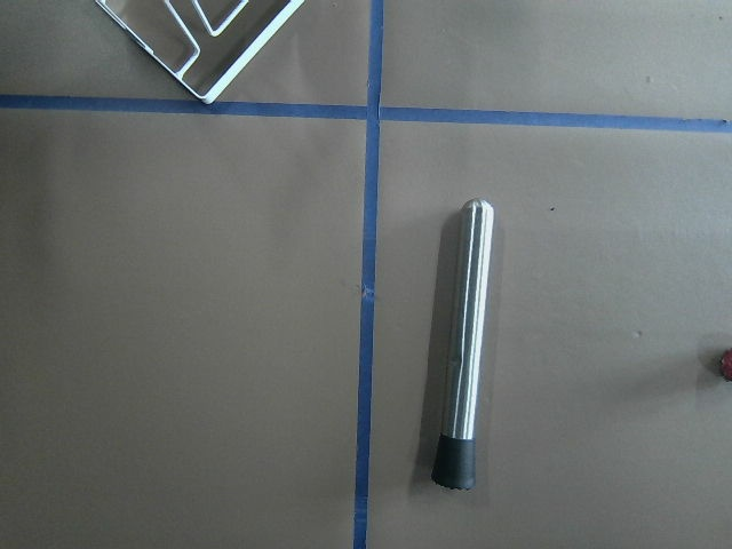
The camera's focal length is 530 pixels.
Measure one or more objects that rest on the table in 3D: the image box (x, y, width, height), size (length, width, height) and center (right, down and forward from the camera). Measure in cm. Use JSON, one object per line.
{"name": "metal cocktail muddler", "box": [431, 199, 63, 291], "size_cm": [20.3, 2.8, 2.4], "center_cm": [7.0, 4.9, 38.5]}

